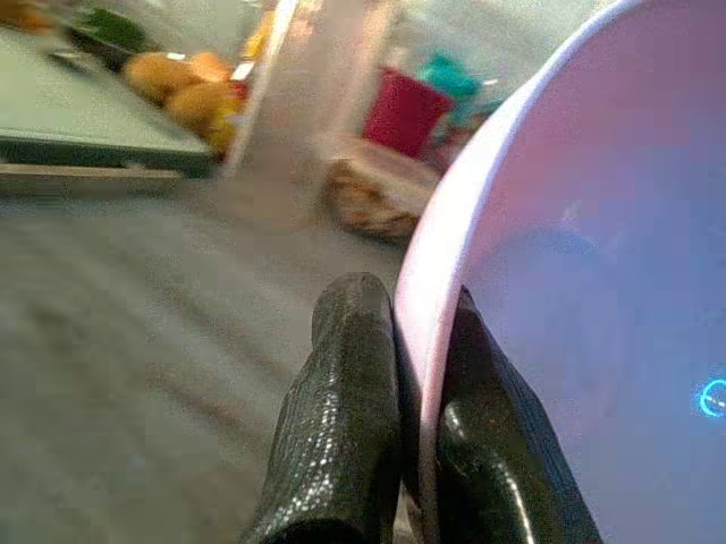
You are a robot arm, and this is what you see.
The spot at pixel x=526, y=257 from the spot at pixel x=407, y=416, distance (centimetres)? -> 7
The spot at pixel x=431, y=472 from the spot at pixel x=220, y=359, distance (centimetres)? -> 18
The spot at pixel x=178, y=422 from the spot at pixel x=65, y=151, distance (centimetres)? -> 21
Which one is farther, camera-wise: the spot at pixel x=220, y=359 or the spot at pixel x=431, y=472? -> spot at pixel x=220, y=359
